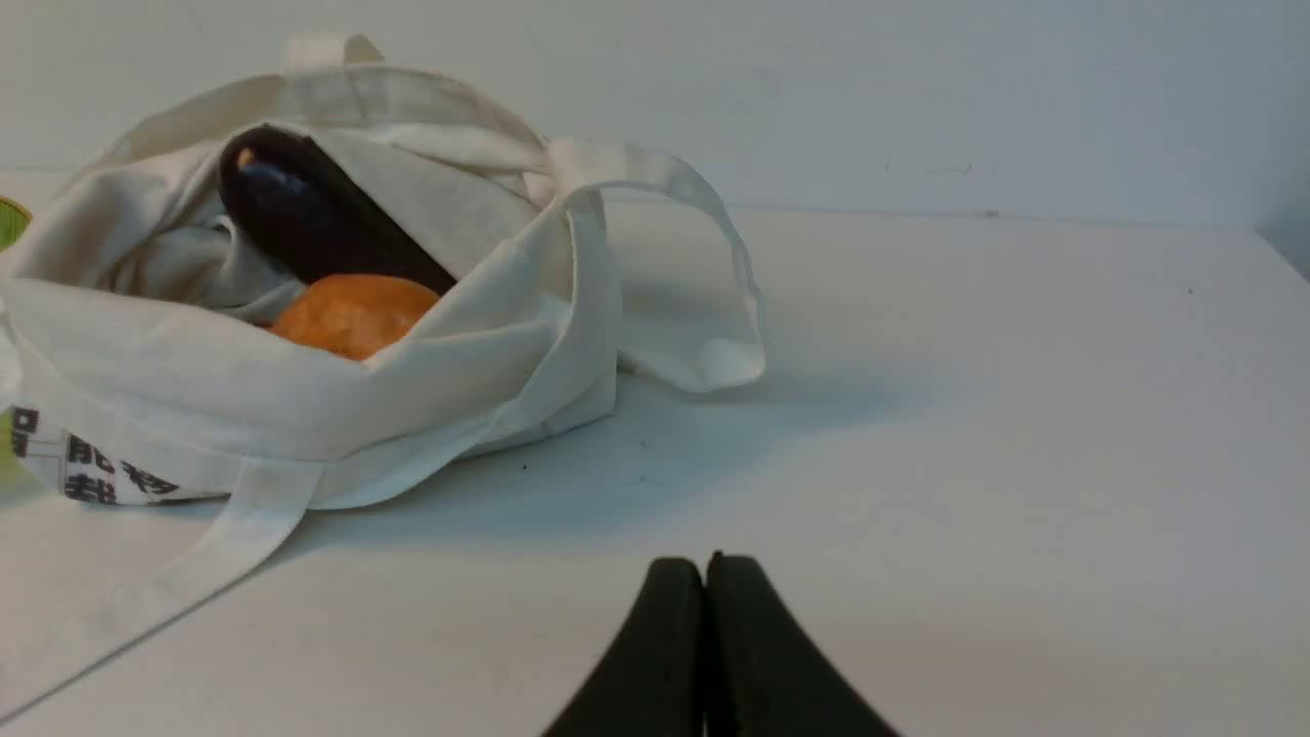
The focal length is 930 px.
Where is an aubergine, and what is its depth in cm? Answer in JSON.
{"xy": [307, 216], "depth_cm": 34.1}
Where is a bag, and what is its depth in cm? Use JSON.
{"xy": [179, 407], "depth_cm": 28.7}
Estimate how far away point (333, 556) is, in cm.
31.2
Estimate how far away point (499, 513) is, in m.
0.33
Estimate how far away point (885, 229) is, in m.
0.53
